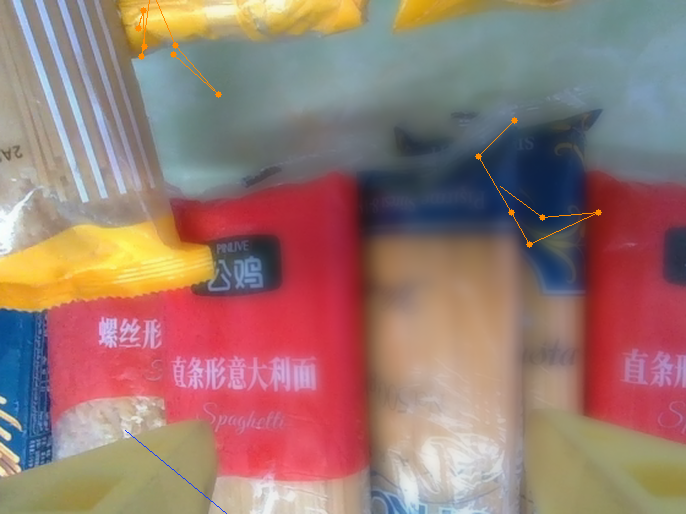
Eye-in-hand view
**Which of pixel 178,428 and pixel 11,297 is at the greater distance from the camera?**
pixel 11,297

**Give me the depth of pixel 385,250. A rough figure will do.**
17 centimeters

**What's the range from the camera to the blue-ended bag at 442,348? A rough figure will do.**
16 centimeters

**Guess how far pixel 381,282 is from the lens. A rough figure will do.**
17 centimeters

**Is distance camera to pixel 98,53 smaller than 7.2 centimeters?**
no

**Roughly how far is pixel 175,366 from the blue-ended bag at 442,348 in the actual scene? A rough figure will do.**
10 centimeters

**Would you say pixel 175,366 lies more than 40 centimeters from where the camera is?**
no

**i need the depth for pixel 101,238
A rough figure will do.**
16 centimeters

